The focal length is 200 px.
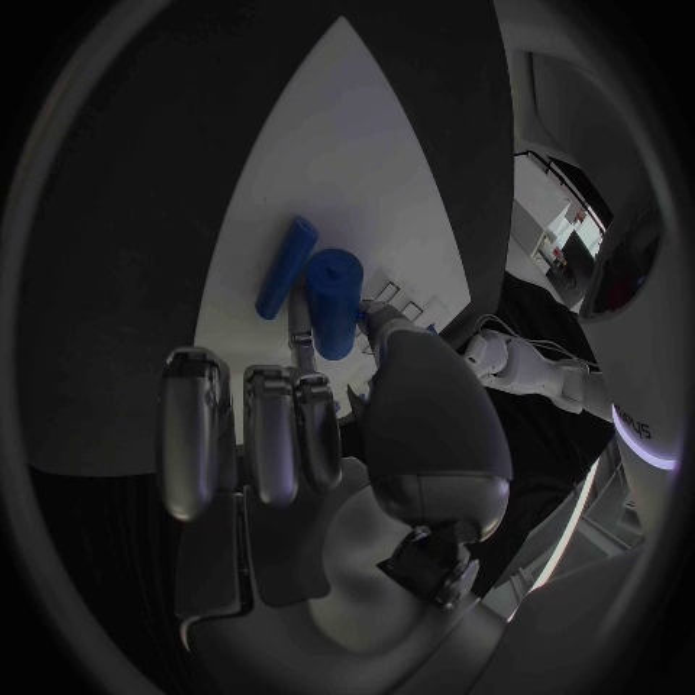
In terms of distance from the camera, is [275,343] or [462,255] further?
[462,255]

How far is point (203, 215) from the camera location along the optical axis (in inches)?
2.64

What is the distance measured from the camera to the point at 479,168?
113mm

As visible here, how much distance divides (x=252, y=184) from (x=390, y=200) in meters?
0.080

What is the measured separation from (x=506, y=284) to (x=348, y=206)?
1557 millimetres

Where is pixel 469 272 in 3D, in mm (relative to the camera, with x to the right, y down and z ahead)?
(183, -86, 239)

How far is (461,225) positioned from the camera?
0.155 m

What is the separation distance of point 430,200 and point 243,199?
0.122m

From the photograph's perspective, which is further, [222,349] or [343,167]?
[222,349]

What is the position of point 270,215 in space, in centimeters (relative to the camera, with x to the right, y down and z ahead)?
(-3.5, -5.1, 8.1)

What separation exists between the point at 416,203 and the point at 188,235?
0.136 meters

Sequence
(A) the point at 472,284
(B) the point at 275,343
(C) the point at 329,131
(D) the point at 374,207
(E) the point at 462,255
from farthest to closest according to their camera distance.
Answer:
(A) the point at 472,284 → (E) the point at 462,255 → (B) the point at 275,343 → (D) the point at 374,207 → (C) the point at 329,131

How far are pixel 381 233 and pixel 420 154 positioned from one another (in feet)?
0.162

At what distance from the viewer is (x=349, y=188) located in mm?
90

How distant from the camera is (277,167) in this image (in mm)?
67

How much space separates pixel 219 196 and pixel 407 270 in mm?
150

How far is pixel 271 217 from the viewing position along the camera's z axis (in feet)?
0.271

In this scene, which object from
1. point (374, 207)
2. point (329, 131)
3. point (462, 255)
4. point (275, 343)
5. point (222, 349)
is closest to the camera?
point (329, 131)

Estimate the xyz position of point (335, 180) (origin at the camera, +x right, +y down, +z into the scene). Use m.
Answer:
(-0.004, -0.066, 0.083)

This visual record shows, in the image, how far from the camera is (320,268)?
10.5 cm

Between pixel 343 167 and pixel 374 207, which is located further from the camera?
pixel 374 207

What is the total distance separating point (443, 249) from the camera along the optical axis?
0.168 m

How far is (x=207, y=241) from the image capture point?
0.250ft
